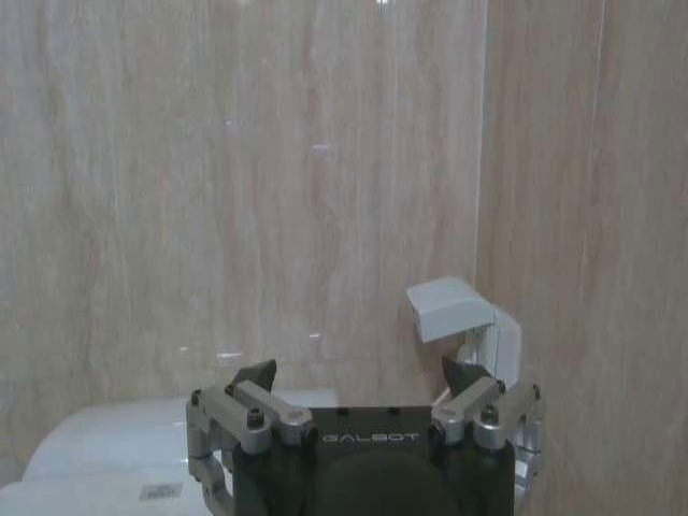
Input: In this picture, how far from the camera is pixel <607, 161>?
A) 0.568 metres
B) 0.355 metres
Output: B
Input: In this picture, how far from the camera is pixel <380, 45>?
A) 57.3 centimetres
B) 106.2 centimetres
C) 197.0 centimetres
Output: A
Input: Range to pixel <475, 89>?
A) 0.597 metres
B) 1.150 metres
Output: A
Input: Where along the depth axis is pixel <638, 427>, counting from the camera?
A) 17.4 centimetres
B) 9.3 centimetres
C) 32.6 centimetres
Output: C
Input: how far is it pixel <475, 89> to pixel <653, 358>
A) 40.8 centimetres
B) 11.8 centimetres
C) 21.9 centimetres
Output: A
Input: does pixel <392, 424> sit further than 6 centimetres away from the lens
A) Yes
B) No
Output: A
